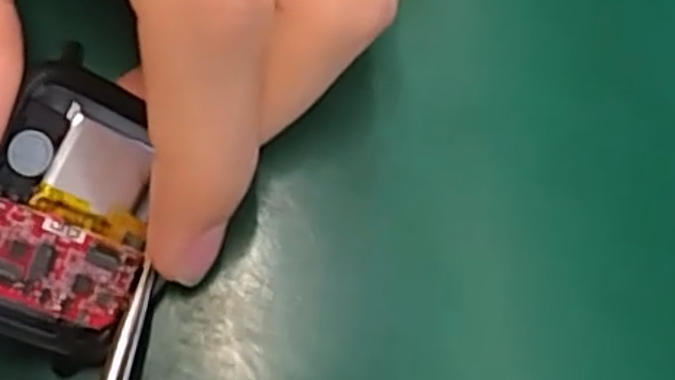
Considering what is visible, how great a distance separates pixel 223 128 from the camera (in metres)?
0.12

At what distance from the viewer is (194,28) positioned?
112 mm

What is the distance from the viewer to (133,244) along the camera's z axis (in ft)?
0.47

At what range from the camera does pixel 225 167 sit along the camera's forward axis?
12.7cm

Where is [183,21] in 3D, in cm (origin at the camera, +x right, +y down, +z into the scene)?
(-2.1, -2.3, 11.2)

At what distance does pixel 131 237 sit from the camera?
141 mm

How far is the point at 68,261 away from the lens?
13.6 cm

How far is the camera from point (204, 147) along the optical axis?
0.12 m

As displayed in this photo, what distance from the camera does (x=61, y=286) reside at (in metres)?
0.14

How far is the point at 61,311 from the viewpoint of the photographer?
137mm

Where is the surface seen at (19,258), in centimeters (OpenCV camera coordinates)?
(-5.1, 1.1, 13.1)
